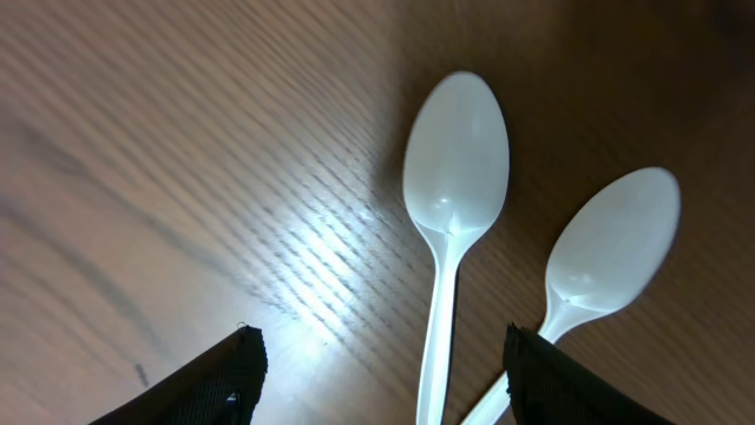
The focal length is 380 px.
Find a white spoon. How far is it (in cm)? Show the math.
Pixel: (611, 247)
Edge pixels: (568, 223), (644, 286)
Span in the image = sqrt((644 - 568)**2 + (286 - 223)**2) = 99 px
Physical span ~ 3.8 cm
Depth = focal length * physical span / span in the image = 380 * 3.8 / 99 = 14.6 cm
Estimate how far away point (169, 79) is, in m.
0.144
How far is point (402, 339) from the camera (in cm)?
16.4
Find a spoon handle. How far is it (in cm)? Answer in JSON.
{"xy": [437, 358], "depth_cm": 16.3}
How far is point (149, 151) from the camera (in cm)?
15.4
